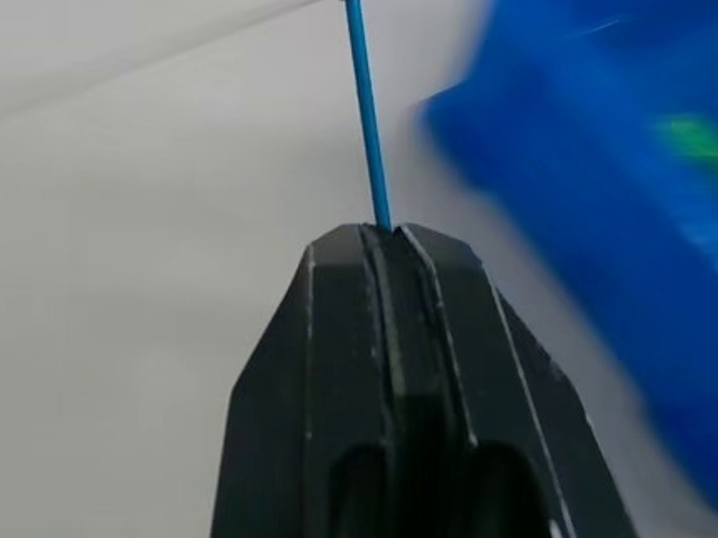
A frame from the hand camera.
Tell me: point (605,370) or point (562,390), which is nearer the camera? -> point (562,390)
Check which of point (608,378) and point (270,383) is farther from the camera. -> point (608,378)
Could you check which is nearer to the camera, point (285,325) or point (615,418)? -> point (285,325)
